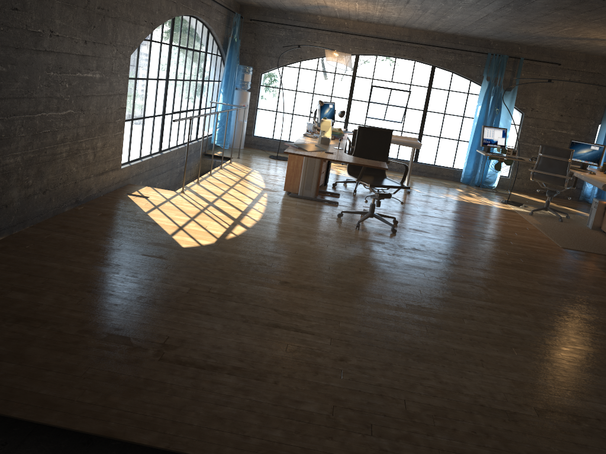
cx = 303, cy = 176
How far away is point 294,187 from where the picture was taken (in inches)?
249

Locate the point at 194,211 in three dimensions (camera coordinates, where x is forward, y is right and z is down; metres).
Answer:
(5.08, -1.05, 0.34)

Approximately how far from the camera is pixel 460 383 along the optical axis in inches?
107

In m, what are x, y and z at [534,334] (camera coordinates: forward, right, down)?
(3.44, 1.52, 1.04)

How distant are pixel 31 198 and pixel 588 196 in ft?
28.8

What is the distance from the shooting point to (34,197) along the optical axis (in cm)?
400

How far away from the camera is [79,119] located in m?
4.47

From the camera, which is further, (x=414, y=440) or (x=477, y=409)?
(x=477, y=409)

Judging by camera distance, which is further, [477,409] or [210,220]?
[210,220]

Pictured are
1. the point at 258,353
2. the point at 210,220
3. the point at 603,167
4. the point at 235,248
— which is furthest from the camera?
the point at 603,167

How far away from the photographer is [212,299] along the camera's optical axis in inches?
128

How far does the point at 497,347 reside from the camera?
3.18 meters

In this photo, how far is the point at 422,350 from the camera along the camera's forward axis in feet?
9.84

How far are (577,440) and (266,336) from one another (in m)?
1.58

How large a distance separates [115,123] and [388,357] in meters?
3.61

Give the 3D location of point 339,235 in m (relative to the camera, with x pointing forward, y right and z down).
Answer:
(5.01, 0.35, 0.57)

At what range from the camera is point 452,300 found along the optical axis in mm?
3811

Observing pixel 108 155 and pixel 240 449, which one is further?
pixel 108 155

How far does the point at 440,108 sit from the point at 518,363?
58.2 feet

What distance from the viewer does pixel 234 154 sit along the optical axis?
871 cm

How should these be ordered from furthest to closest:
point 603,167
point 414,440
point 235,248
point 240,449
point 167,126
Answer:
point 167,126
point 603,167
point 235,248
point 414,440
point 240,449

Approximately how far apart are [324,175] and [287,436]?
514 centimetres

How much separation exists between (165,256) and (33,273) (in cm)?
89
